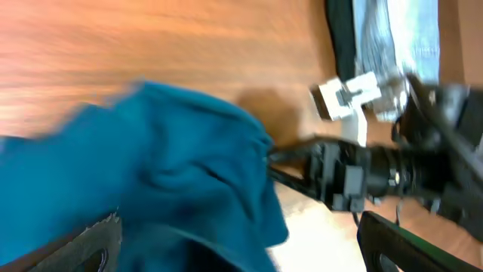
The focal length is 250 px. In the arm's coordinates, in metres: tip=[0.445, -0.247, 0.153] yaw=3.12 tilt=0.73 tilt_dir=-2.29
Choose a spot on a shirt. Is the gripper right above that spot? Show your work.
Shirt: at (151, 174)
Where the gripper would land: (157, 183)
Error right in the picture ~ -0.006 m
Error up in the picture ~ 0.009 m
Picture right, in the arm's axes = (cos(yaw), sin(yaw)) = (cos(3.12), sin(3.12)) = (-1.000, 0.022)
Picture up, in the arm's axes = (-sin(yaw), cos(yaw)) = (-0.022, -1.000)
Move = error right * picture right + error up * picture up = -0.006 * (-1.000, 0.022) + 0.009 * (-0.022, -1.000) = (0.006, -0.009) m
Target = tip + move = (0.445, -0.247) + (0.006, -0.009) = (0.451, -0.256) m
Distance to move = sqrt(0.006**2 + (-0.009)**2) = 0.011 m
Lined up (within 0.02 m)? 0.011 < 0.02, so yes
